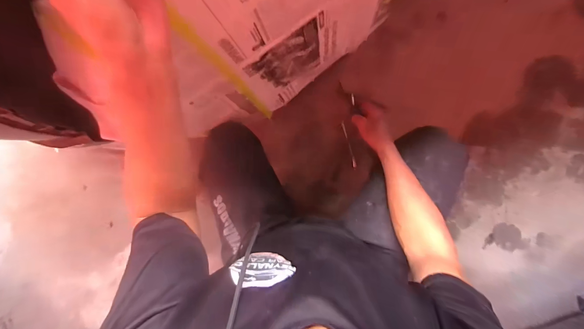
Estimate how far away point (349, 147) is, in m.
0.885
